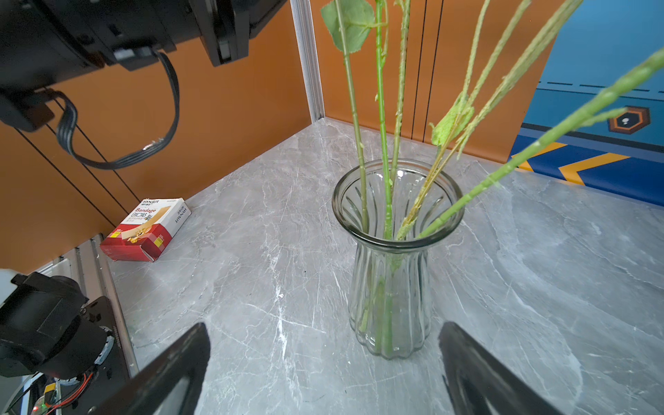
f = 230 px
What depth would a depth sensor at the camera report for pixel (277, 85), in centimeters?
Approximately 75.2 cm.
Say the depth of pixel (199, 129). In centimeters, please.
Approximately 63.1 cm.
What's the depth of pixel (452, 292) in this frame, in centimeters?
Approximately 33.9 cm.
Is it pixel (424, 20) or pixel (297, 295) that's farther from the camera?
Pixel (424, 20).
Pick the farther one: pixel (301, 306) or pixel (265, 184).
Pixel (265, 184).
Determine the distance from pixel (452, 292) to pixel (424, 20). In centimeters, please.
Approximately 53.3 cm.
